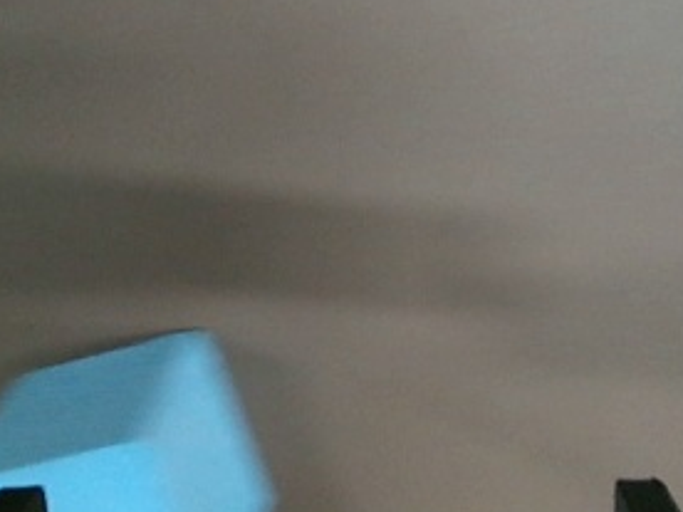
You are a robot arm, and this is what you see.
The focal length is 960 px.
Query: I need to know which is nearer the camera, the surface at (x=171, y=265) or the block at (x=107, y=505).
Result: the block at (x=107, y=505)
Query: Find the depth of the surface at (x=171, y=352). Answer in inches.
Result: about 11 inches
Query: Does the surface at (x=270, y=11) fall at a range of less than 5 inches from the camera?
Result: no
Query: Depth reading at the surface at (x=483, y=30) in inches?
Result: about 10 inches
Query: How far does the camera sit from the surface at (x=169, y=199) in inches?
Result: about 11 inches
